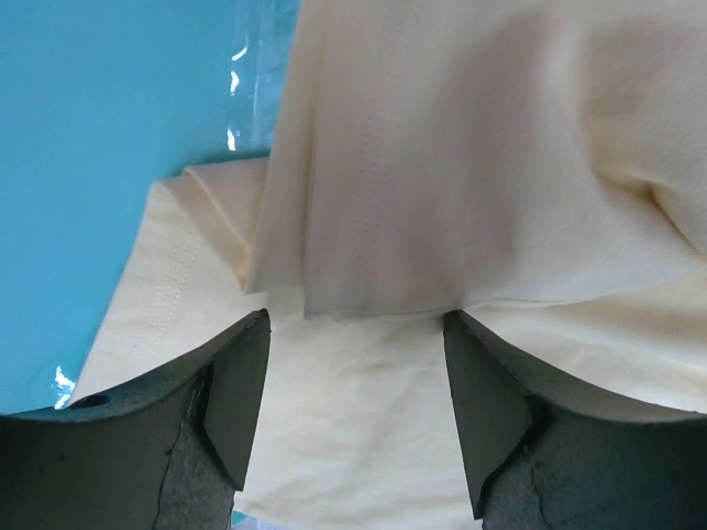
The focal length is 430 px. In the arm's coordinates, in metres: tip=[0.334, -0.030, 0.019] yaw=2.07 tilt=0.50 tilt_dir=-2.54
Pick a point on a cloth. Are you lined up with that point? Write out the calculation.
Cloth: at (494, 159)
Going straight down, the gripper lands at: (355, 316)
Error right in the image ~ 0.043 m
Error up in the image ~ 0.054 m
Image right, in the arm's axes = (cos(yaw), sin(yaw)) = (cos(2.07), sin(2.07)) = (-0.479, 0.878)
Image up, in the arm's axes = (-sin(yaw), cos(yaw)) = (-0.878, -0.479)
Move = error right * image right + error up * image up = 0.043 * (-0.479, 0.878) + 0.054 * (-0.878, -0.479) = (-0.068, 0.012) m
New position = tip + move = (0.334, -0.030) + (-0.068, 0.012) = (0.266, -0.018) m
Length of the move = sqrt((-0.068)**2 + 0.012**2) = 0.069 m
Lined up (within 0.02 m)? 0.069 >= 0.02, so no
